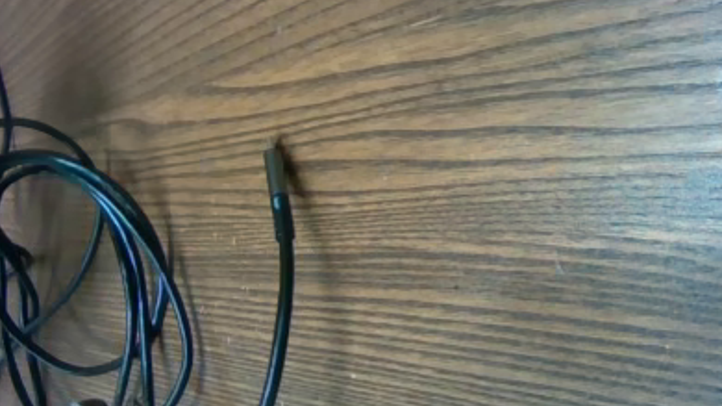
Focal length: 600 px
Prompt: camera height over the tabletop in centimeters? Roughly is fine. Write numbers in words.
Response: sixteen centimetres

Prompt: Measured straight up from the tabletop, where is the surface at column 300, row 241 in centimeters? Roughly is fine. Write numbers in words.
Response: zero centimetres

